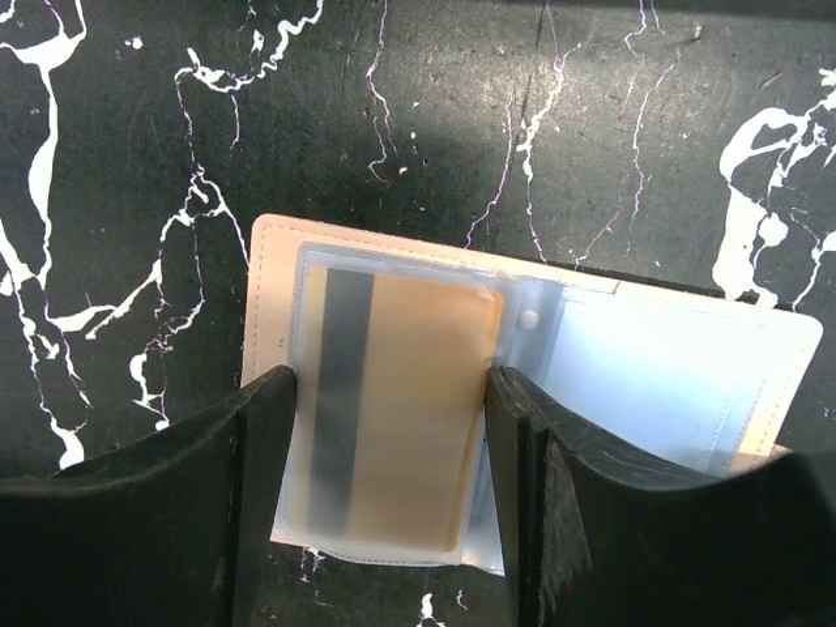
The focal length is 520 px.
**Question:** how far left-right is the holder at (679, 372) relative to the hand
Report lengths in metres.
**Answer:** Approximately 0.082 metres to the right.

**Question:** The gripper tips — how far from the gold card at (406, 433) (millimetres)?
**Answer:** Around 19 millimetres, I'd say.

